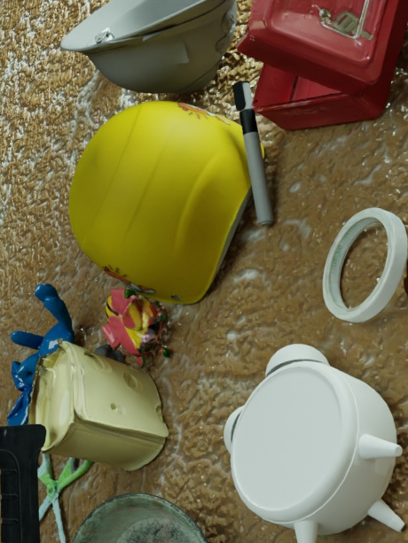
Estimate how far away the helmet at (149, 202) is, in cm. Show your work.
Edge pixels: (195, 106), (120, 280)
Physical size parallel to the image plane ≈ 19.8 cm
Size in the image = √((195 − 120)² + (280 − 106)²) = 189 px
Focal length ≈ 810 px
Depth = focal length × physical size ÷ size in the image = 810 × 19.8 ÷ 189 = 84.9 cm
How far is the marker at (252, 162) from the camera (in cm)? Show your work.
Edge pixels: (240, 81), (265, 225)
Physical size parallel to the image plane ≈ 14.1 cm
Size in the image = √((265 − 240)² + (225 − 81)²) = 146 px
Depth = focal length × physical size ÷ size in the image = 810 × 14.1 ÷ 146 = 78.2 cm
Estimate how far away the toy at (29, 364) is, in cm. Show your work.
Edge pixels: (67, 309), (7, 423)
Physical size parallel to the image plane ≈ 15.5 cm
Size in the image = √((67 − 7)² + (423 − 309)²) = 129 px
Depth = focal length × physical size ÷ size in the image = 810 × 15.5 ÷ 129 = 97.3 cm
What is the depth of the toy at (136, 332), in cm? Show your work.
Edge pixels: (141, 295), (141, 367)
Physical size parallel to the image plane ≈ 7.6 cm
Size in the image = 367 − 295 = 72 px
Depth = focal length × physical size ÷ size in the image = 810 × 7.6 ÷ 72 = 85.5 cm
